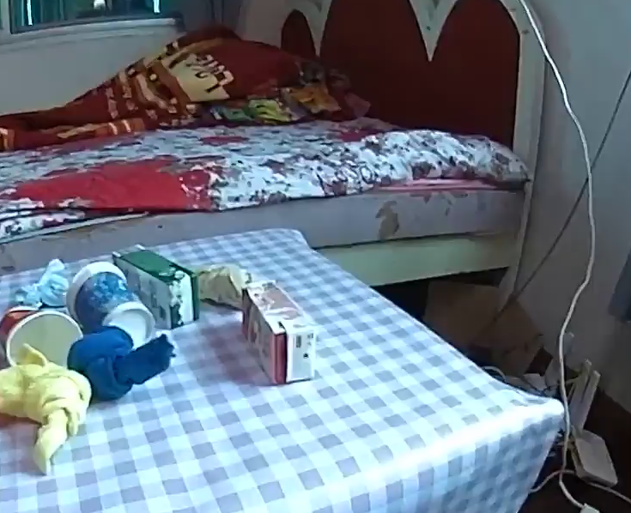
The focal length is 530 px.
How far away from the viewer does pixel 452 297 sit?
50.32 inches

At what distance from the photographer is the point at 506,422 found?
0.396 meters

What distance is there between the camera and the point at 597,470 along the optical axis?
2.969 feet

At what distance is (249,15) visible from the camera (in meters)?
2.197

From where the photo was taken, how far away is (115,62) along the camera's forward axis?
199.1 cm

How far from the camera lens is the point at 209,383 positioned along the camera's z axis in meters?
0.427

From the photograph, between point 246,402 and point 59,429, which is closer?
point 59,429

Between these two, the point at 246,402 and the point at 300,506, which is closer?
the point at 300,506

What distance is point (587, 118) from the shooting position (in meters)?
1.084

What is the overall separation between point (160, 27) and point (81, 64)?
0.381m

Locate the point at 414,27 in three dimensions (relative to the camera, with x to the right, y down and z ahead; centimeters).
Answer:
(32.1, -70.2, 148.3)

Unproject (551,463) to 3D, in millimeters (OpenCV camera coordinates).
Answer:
(505, 389, 948)

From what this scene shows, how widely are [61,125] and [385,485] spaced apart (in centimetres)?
165.3

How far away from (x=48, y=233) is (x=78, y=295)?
310 mm

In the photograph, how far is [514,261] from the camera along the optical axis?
1302 millimetres

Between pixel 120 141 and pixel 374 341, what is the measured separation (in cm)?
101.7

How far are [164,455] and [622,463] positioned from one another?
1.063 metres

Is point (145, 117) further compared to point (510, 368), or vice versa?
point (145, 117)

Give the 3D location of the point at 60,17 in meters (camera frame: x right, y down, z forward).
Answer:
(-1.011, -1.095, 1.923)

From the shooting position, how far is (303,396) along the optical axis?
0.414 m

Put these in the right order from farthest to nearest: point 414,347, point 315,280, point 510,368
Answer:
1. point 510,368
2. point 315,280
3. point 414,347

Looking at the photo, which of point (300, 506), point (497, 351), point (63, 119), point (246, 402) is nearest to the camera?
point (300, 506)

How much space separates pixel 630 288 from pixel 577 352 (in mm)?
354
